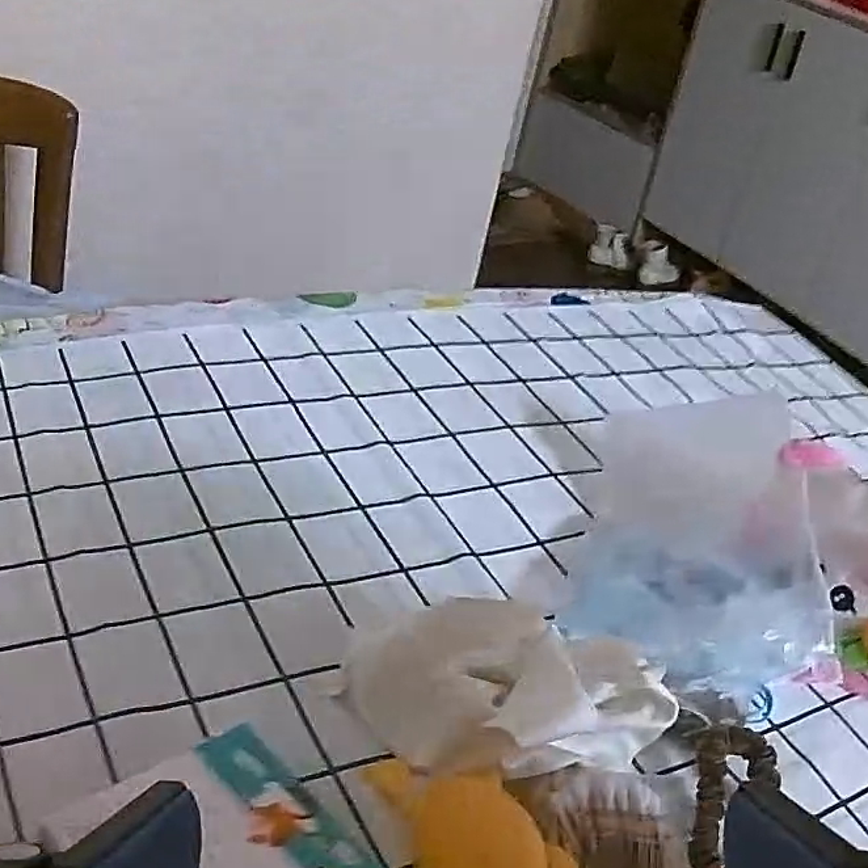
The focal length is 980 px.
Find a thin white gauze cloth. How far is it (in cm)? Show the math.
Location: (462, 685)
Opposite edges: (344, 688), (665, 688)
Apparent span = 665 − 344 = 321 px
Actual span ≈ 12.4 cm
Depth = focal length × actual span / apparent span = 980 × 12.4 / 321 = 37.9 cm
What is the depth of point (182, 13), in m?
1.055
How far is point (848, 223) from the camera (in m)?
2.259
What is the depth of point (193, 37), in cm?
108.6
